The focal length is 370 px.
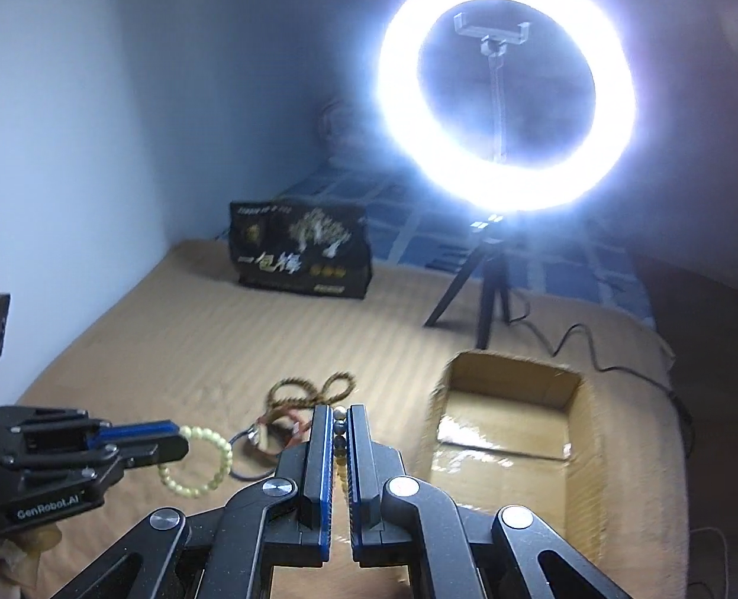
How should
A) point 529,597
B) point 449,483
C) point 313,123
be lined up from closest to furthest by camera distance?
point 529,597
point 449,483
point 313,123

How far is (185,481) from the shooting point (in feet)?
1.067

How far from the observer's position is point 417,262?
69.6 cm

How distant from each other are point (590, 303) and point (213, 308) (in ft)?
2.159

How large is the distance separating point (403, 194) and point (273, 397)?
0.731 meters

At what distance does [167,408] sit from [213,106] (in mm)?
699

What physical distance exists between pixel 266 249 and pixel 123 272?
12.91 inches

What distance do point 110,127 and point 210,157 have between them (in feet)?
0.959

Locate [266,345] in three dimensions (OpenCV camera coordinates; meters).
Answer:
(-0.147, 0.065, 0.504)

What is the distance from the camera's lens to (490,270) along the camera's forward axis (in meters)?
0.415

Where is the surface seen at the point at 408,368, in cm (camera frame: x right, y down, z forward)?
(5.1, 8.8, 46.5)

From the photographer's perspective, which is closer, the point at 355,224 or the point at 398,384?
the point at 398,384

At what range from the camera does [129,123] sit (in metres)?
0.534

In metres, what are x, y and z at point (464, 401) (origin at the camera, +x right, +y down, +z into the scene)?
(0.113, 0.118, 0.406)

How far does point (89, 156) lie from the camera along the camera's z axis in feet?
1.558

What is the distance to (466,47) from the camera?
0.287m

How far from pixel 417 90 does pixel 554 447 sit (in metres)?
0.412

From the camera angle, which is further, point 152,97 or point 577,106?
point 152,97

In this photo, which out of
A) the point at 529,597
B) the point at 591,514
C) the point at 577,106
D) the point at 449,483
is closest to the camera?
the point at 529,597

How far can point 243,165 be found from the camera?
0.891m

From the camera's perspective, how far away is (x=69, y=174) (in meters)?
0.445

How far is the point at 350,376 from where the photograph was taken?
44.8cm

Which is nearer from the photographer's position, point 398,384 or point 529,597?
point 529,597
